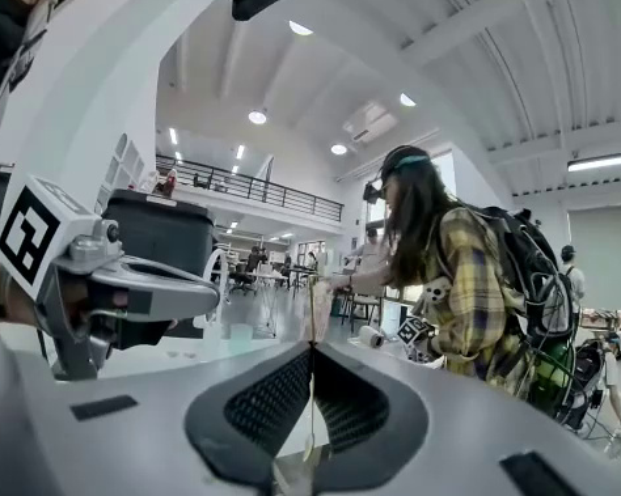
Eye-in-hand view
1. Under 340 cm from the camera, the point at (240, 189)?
no
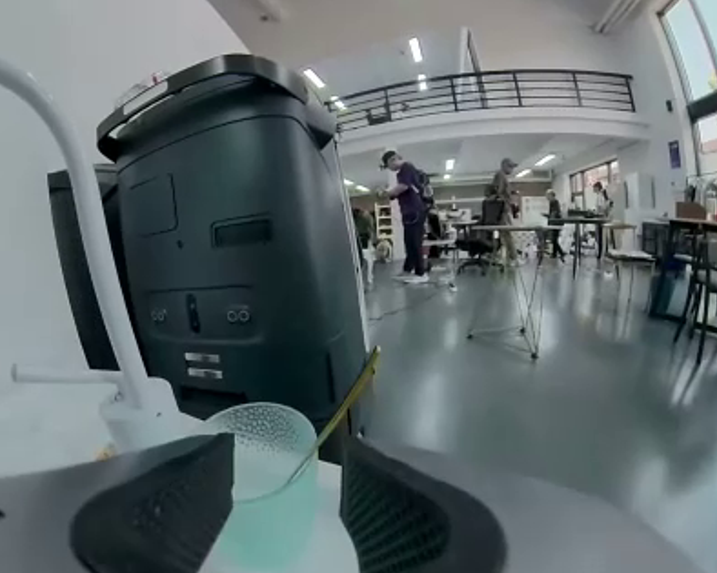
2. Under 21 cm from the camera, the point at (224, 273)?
no
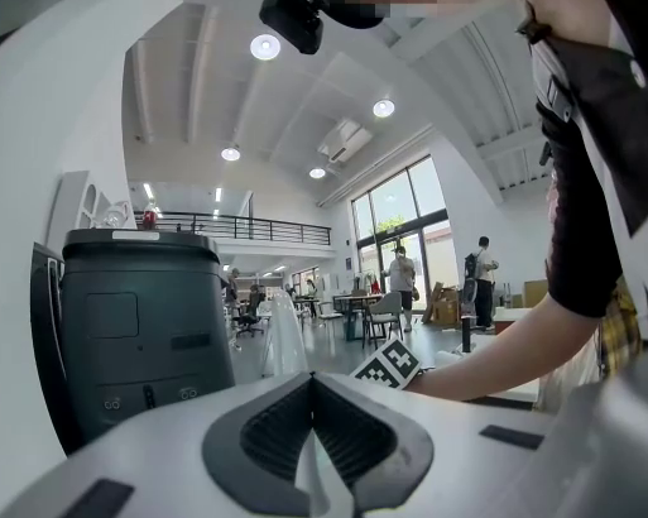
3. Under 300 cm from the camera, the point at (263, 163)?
no
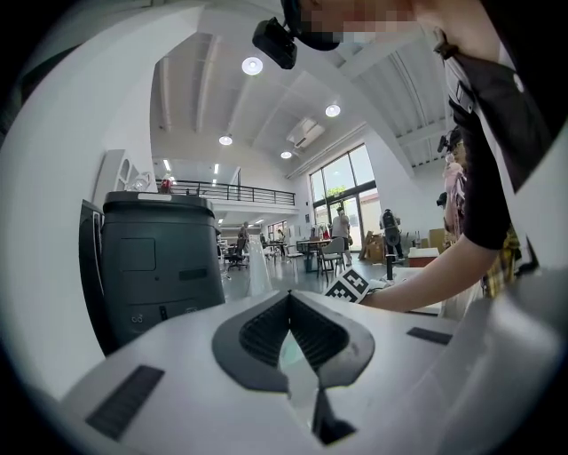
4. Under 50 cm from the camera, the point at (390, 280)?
no
